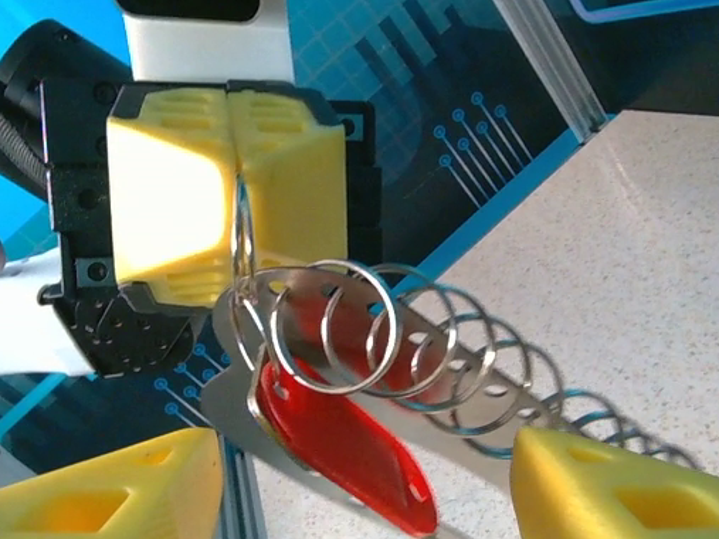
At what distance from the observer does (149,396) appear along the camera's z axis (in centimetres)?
79.1

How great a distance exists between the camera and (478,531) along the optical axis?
1.515ft

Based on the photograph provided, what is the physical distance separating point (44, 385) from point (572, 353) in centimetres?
66.6

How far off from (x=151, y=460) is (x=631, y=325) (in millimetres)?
511

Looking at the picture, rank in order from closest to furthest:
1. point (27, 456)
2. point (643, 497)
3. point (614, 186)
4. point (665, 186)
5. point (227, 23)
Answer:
point (643, 497), point (227, 23), point (665, 186), point (614, 186), point (27, 456)

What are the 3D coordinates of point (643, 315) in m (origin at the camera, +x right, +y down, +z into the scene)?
(0.259, 0.042, 0.507)

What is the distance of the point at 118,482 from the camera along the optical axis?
0.239 feet

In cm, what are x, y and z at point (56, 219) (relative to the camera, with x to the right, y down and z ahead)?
(-9.1, -1.5, 16.4)

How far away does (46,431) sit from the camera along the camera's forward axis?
0.764 metres

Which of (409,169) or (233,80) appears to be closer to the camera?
(233,80)

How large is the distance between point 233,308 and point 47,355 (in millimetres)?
229

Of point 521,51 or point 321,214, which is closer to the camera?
point 321,214

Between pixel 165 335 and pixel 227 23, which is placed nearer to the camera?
pixel 227 23

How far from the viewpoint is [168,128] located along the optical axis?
4.27 inches

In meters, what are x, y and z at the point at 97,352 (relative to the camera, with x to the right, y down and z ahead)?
(-0.132, 0.042, 0.278)

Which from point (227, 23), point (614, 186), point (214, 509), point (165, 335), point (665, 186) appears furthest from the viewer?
point (614, 186)

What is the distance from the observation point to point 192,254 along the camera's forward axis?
98 millimetres

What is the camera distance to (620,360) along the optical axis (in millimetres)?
489

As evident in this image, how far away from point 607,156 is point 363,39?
1.166ft

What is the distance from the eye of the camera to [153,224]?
103mm

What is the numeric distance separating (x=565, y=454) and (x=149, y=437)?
83.5 cm

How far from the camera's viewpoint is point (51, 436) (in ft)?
2.520

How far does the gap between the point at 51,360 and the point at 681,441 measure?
421 millimetres
